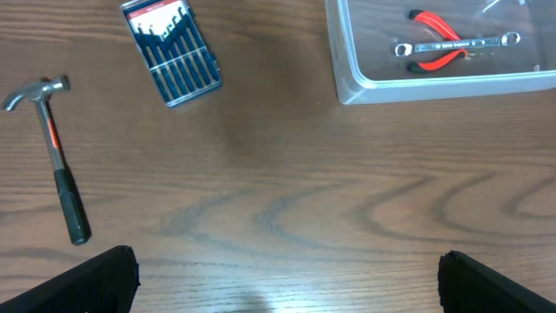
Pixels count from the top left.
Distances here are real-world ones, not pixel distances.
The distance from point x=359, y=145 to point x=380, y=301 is 0.18 meters.
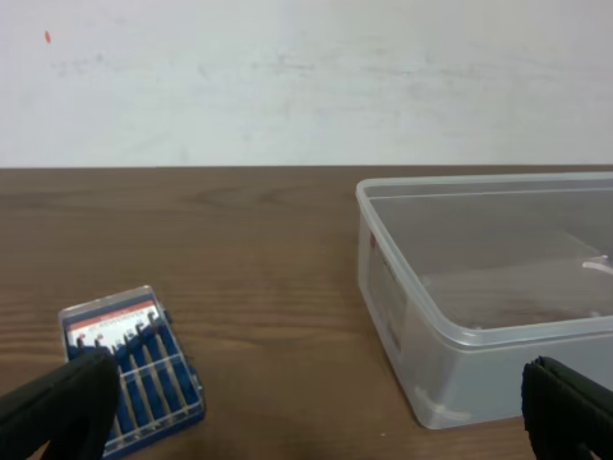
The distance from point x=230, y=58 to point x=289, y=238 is 0.25 meters.
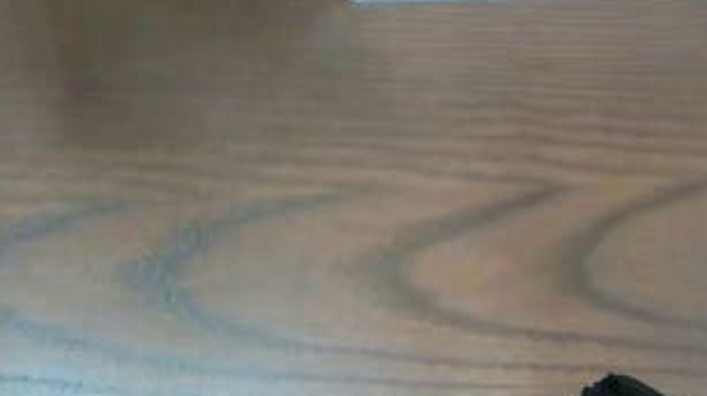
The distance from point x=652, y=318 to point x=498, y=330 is 0.08 meters.
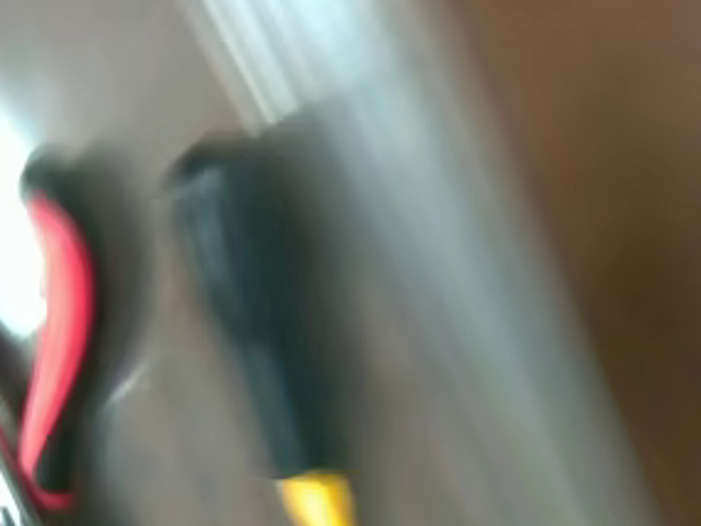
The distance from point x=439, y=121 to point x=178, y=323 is 0.08 meters.
